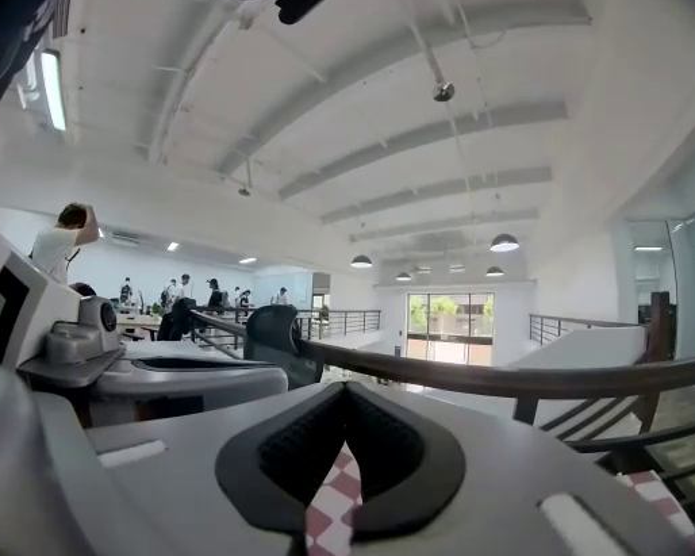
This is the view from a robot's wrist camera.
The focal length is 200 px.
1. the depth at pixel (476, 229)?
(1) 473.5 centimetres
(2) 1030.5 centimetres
1
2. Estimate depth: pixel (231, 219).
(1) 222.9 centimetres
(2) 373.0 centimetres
2
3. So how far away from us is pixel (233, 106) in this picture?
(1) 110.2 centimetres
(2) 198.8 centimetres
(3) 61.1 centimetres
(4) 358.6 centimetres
2
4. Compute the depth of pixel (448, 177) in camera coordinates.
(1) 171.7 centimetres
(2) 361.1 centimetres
2
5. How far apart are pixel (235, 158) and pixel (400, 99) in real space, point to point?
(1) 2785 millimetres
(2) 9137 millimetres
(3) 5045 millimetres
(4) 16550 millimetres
1
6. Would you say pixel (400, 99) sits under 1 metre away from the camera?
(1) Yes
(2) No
2
